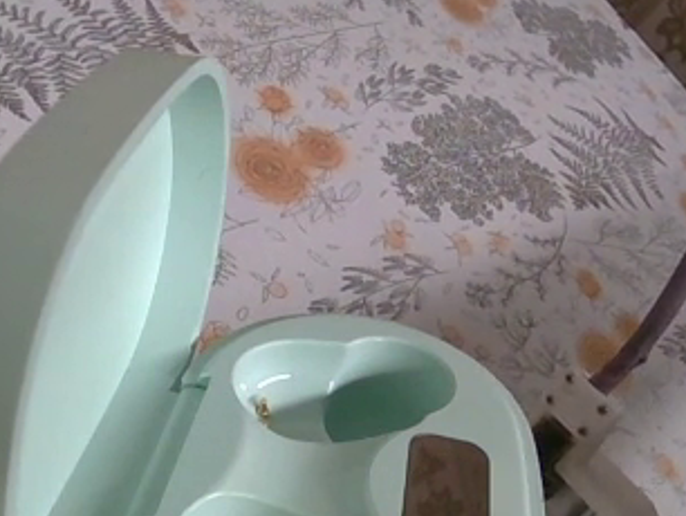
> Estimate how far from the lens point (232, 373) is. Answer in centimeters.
9.7 cm.
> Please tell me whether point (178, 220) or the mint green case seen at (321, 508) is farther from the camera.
Point (178, 220).
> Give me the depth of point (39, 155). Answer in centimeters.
6.5 cm.
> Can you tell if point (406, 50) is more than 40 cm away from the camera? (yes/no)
Yes.
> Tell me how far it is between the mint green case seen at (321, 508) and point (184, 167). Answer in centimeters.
4.2 cm.
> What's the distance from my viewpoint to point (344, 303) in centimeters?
43.5 cm.
